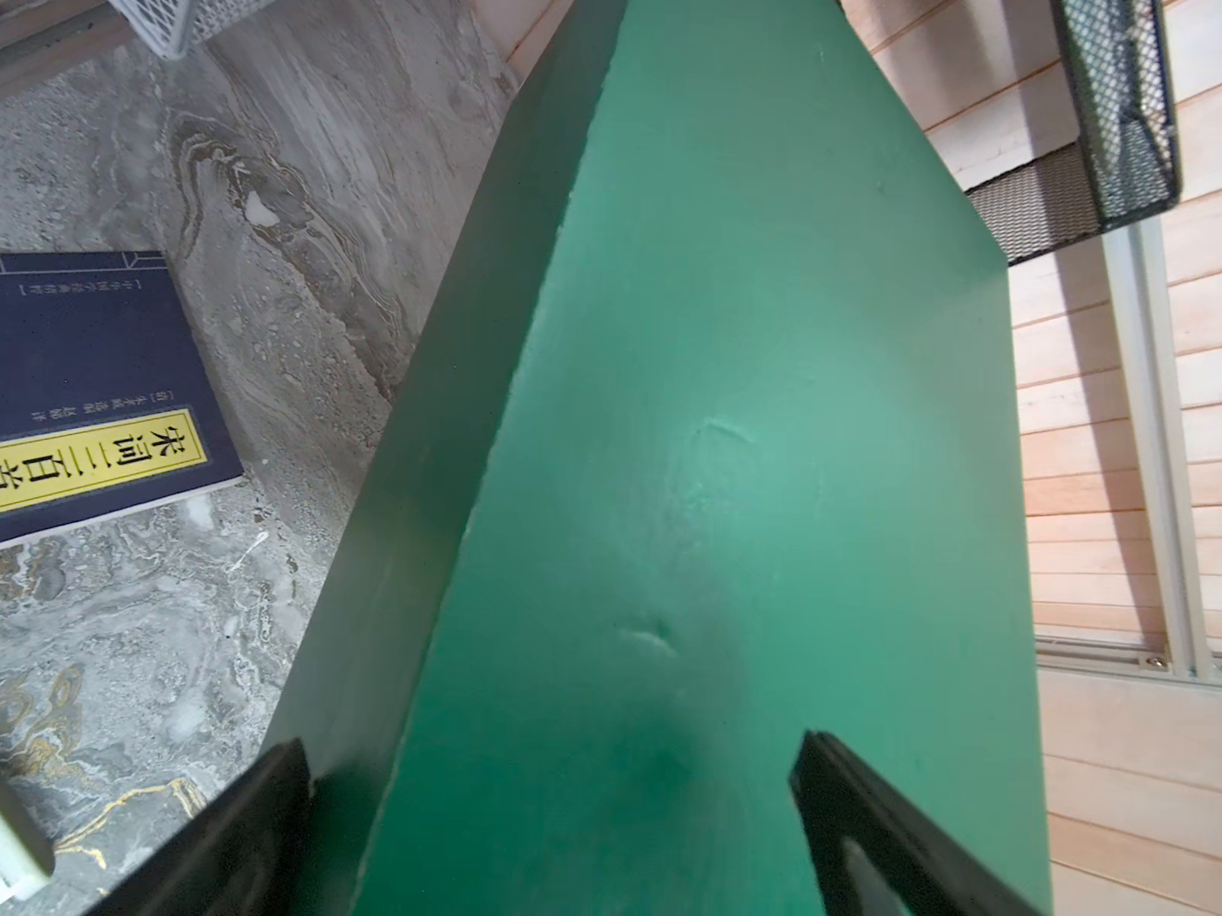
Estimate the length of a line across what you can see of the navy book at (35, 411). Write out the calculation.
Real size ≈ 13.6 cm
Endpoints: (33, 254), (38, 535)
Apparent size = √((38 - 33)² + (535 - 254)²) = 281 px
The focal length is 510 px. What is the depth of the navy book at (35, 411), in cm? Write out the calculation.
Distance = focal length · real size / apparent size = 510 · 13.6 / 281 = 24.7 cm
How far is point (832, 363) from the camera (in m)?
0.140
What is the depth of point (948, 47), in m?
0.371
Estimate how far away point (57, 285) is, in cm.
26.5
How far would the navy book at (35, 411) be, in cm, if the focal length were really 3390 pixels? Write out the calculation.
Distance = focal length · real size / apparent size = 3390 · 13.6 / 281 = 164.1 cm
